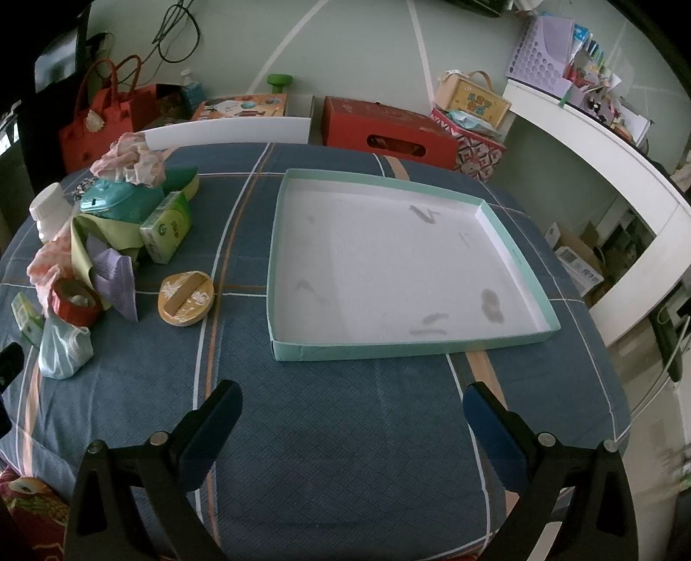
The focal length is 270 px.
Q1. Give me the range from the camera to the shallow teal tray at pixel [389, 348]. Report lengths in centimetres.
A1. Roughly 19.6 cm.

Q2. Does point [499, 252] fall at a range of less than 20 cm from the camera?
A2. No

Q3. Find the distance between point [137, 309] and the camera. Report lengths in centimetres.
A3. It's roughly 18.6 cm from the lens.

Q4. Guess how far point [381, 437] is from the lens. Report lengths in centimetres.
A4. Around 17.2 cm.

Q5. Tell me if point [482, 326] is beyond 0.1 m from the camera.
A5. Yes

